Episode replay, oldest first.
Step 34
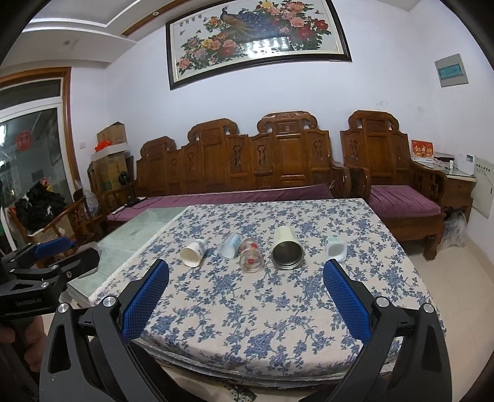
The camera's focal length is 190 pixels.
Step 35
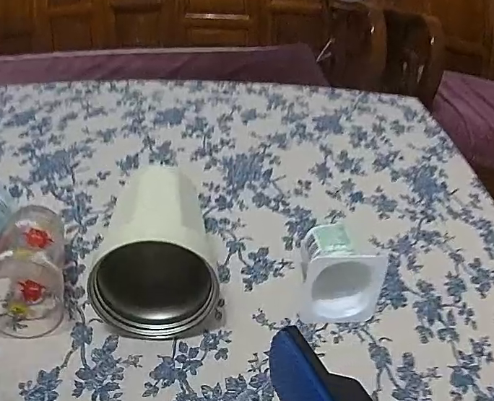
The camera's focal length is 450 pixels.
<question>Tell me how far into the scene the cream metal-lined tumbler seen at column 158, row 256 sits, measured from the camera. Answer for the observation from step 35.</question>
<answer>32.4 centimeters</answer>
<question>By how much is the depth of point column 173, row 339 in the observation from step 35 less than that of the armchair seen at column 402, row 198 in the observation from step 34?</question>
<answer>64.7 centimeters</answer>
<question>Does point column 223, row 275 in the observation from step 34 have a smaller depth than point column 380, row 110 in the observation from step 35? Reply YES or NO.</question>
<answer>YES</answer>
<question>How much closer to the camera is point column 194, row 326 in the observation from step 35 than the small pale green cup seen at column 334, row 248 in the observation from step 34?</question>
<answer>16.8 centimeters</answer>
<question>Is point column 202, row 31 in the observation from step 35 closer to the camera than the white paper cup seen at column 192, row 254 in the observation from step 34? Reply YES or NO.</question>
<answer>NO</answer>
